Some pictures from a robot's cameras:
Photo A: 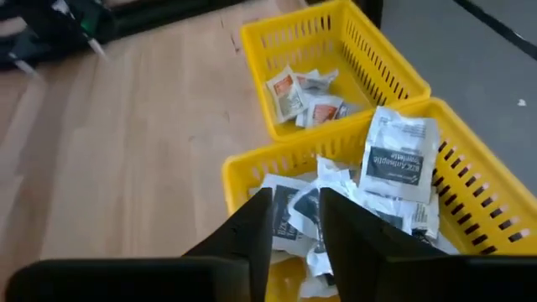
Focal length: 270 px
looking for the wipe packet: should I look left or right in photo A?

right

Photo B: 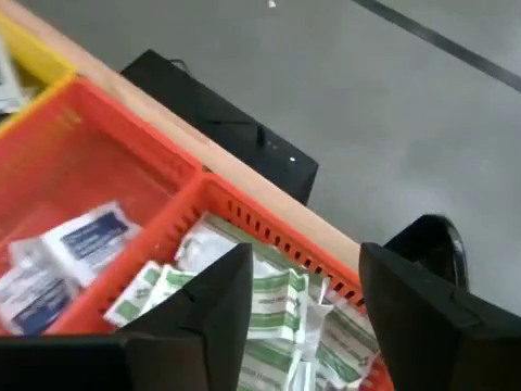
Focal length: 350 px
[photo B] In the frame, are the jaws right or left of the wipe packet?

right

